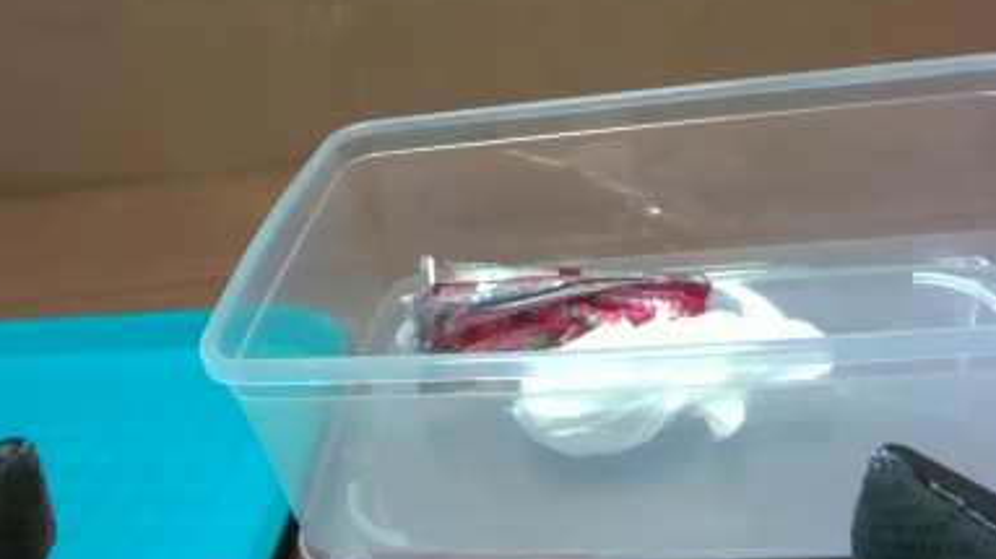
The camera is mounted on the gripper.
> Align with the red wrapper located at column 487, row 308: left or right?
Right
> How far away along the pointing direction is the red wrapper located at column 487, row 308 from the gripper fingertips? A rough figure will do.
0.22 metres
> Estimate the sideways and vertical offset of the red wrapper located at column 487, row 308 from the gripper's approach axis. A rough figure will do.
Right 0.01 metres, then down 0.12 metres
